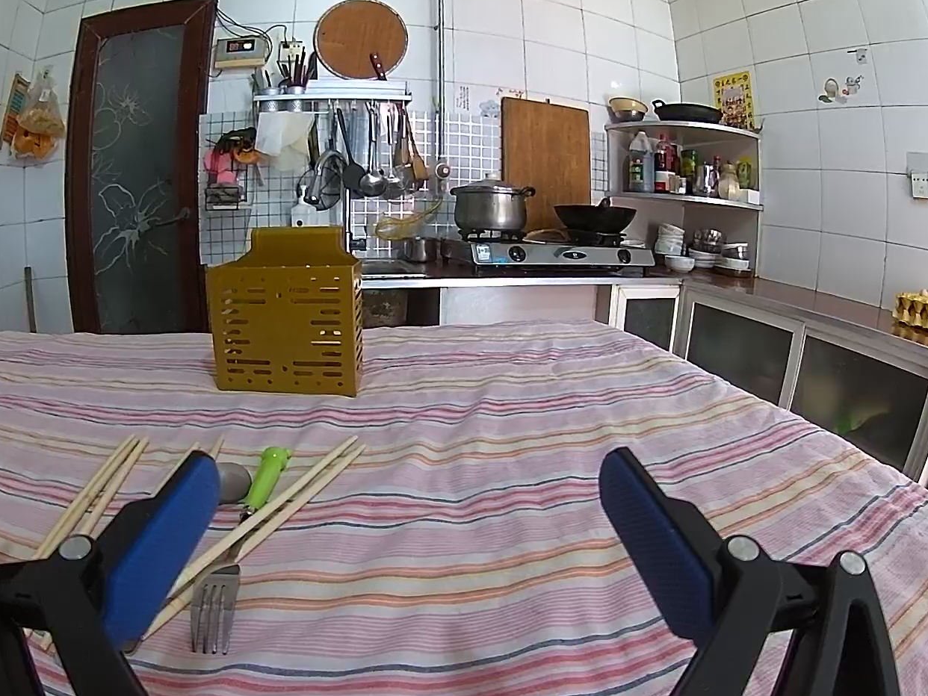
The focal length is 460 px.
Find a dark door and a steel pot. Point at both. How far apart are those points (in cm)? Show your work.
Dark door: pixel (135, 170), depth ≈ 155.8 cm
Steel pot: pixel (488, 205), depth ≈ 143.3 cm
Offset in the image plane ≈ 137.4 cm
Depth offset = 155.8 - 143.3 = 12.5 cm
Straight-line distance = √(offset in the image plane² + depth offset²) = √(137.4² + 12.5²) = 138.0 cm
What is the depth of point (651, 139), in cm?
177.4
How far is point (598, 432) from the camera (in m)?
0.350
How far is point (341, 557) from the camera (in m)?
0.220
